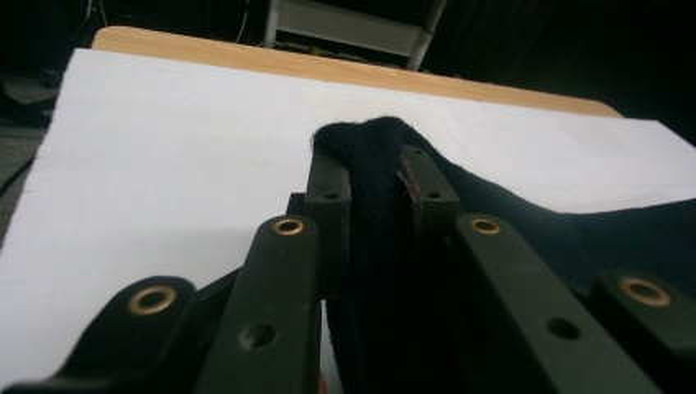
> So how far away from us is the garment at (x=373, y=204) in this picture in cm? Answer in JSON.
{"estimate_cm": 9.5}
> What's the depth of the spot at pixel (x=488, y=99) in this frame in cm? Answer in JSON.
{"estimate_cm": 50.0}
> Where along the depth axis is the spot at pixel (x=501, y=150), counting from the camera in cm? Answer in JSON.
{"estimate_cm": 35.8}
> I need to know which is nearer the camera, the spot at pixel (x=210, y=102) or the spot at pixel (x=462, y=365). Answer in JSON.
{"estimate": "spot at pixel (x=462, y=365)"}
> From the camera, how far is the spot at pixel (x=112, y=89) in cm? Answer in JSON.
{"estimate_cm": 24.7}
> Is the spot at pixel (x=59, y=281) nearer to the camera than the spot at pixel (x=263, y=225), or the other way round? Answer in JSON.
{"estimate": "spot at pixel (x=263, y=225)"}
> The garment at (x=373, y=204) to the spot at pixel (x=112, y=89), how far in cm? Answer in JSON.
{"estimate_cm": 24.1}
